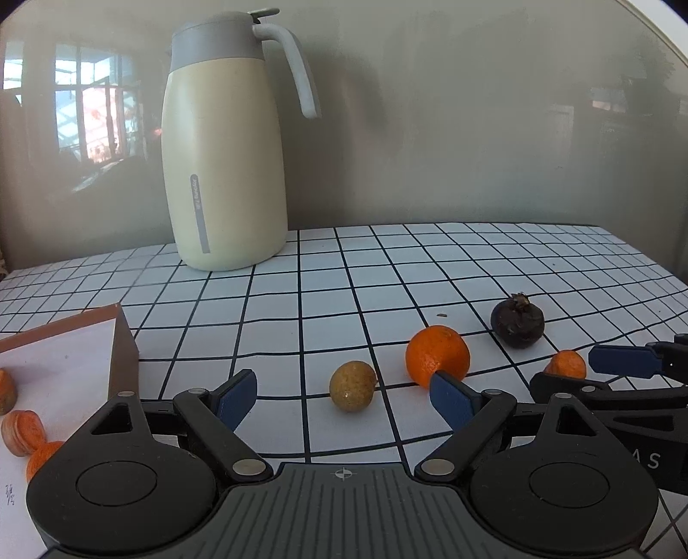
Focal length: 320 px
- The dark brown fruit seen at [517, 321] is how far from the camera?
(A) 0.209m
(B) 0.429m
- A
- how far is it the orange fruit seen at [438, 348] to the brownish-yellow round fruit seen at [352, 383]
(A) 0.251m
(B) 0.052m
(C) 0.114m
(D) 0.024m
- B
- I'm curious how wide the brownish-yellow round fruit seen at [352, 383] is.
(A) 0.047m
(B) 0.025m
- B
